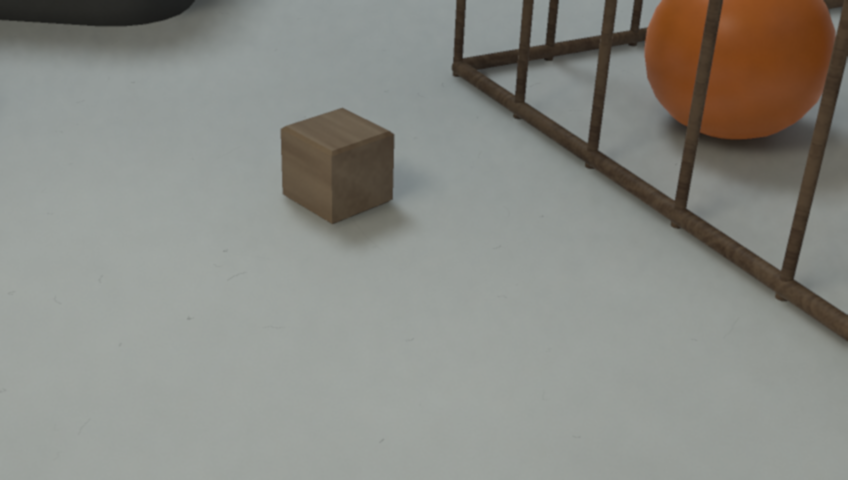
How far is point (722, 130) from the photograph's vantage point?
0.408 metres

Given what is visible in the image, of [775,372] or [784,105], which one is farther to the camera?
[784,105]

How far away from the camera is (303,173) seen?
0.358 meters

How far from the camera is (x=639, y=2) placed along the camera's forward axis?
1.645 ft

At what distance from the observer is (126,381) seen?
283 millimetres

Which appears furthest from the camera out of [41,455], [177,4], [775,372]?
[177,4]

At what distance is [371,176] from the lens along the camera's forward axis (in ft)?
1.180

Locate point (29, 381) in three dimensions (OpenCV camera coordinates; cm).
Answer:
(-10.0, 3.6, 28.2)

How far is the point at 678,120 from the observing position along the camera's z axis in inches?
16.60

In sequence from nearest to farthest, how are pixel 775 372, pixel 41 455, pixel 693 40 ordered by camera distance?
pixel 41 455 → pixel 775 372 → pixel 693 40

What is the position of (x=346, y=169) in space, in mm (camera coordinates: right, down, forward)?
(-25, -22, 350)

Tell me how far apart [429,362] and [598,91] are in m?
0.136

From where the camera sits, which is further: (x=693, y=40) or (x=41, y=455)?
(x=693, y=40)

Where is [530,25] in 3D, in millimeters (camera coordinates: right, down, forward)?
(40, -81, 417)

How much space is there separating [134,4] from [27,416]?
28.3cm

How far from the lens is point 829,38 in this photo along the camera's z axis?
0.396 m

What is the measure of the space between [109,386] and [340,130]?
0.118m

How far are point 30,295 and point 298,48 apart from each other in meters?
0.212

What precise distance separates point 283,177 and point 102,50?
16.1 cm

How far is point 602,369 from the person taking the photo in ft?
0.969

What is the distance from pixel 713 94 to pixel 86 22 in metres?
0.286

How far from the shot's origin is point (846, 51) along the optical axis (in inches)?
11.36
